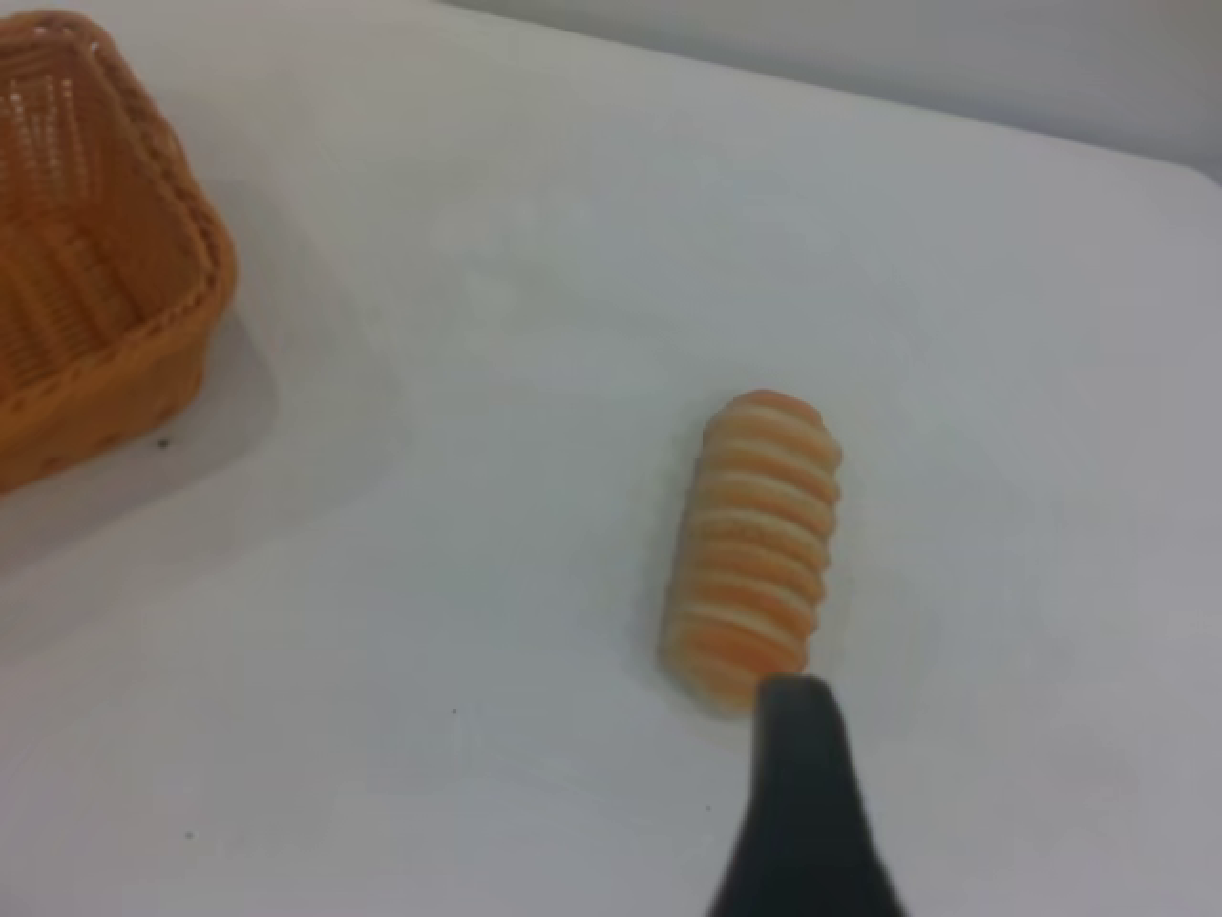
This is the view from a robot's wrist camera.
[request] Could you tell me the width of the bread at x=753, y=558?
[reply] 5.9 cm
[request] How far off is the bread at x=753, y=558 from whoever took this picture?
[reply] 45.5 cm
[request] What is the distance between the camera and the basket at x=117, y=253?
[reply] 52.0 cm
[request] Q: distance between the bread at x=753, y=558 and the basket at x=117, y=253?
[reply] 31.1 cm
